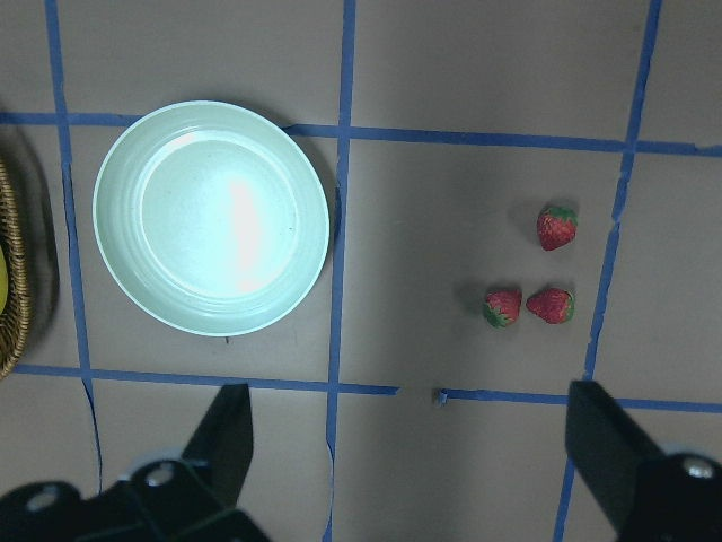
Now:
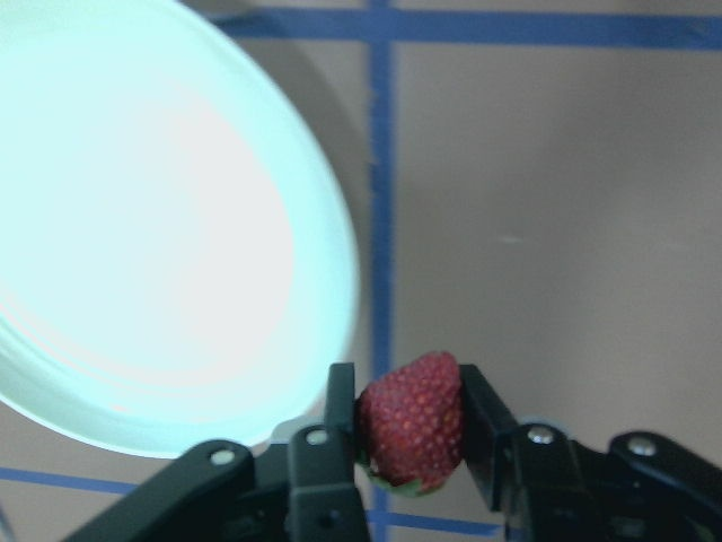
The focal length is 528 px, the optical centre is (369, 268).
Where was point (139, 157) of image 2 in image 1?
[241, 184]
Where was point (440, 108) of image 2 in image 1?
[376, 165]
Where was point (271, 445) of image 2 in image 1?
on the gripper
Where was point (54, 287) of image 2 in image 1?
[184, 250]
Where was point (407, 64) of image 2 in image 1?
[362, 147]
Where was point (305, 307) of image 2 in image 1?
[315, 254]
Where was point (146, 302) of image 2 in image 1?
[232, 257]
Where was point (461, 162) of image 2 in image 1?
[385, 188]
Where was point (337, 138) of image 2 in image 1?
[332, 177]
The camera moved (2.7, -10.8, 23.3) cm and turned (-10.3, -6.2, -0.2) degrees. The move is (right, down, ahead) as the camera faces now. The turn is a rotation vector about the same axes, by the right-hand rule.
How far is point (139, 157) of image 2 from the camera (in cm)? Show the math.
In image 1: (241, 184)
Lens distortion: small
Without the rotation = (241, 184) rotated by (10.3, 6.2, 0.2) degrees = (296, 85)
Shift in x = 296 − 139 = 157 px
Pixels from centre = 296 − 369 = -73 px
Depth = (focal length × move right − pixels from centre × move ahead) / shift = (528 × 2.7 − (-73) × 23.3) / 157 = (1425.6 − (-1700.9)) / 157 = 3126.5 / 157 = 19.9 cm
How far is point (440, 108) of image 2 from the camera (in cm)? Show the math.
In image 1: (376, 165)
Lens distortion: small
Without the rotation = (376, 165) rotated by (10.3, 6.2, 0.2) degrees = (436, 61)
Shift in y = 61 − 108 = -47 px
Pixels from centre = 61 − 268 = -207 px
Depth = (focal length × move down − pixels from centre × move ahead) / shift = (528 × (-10.8) − (-207) × 23.3) / (-47) = (-5702.4 − (-4823.1)) / (-47) = -879.3 / (-47) = 18.7 cm
